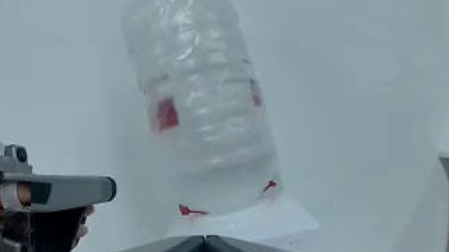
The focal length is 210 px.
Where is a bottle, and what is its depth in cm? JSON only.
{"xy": [195, 107], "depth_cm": 37.3}
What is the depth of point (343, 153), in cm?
60.6
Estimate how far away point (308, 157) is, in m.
0.609
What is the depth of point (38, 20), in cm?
66.2
